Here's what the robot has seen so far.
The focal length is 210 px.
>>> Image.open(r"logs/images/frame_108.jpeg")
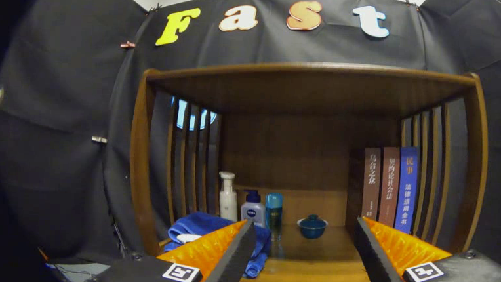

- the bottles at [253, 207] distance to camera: 20 inches.
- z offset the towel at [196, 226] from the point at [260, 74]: 4 inches.
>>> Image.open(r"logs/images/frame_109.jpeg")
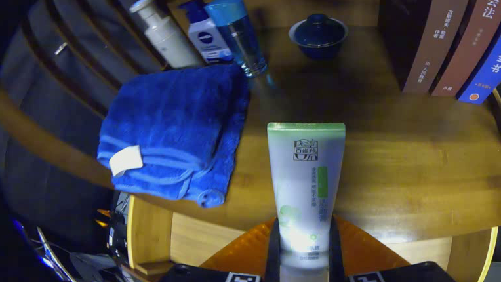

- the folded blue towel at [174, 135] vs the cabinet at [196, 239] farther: The cabinet.
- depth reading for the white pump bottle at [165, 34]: 10 inches.
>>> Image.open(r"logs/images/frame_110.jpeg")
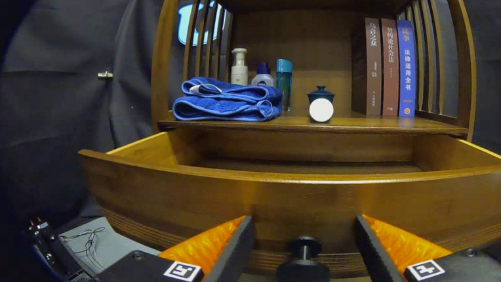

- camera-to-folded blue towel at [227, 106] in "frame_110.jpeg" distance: 14 inches.
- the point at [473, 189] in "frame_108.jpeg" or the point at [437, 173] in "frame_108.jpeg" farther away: The point at [437, 173] in "frame_108.jpeg".
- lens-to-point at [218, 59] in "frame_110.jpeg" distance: 22 inches.
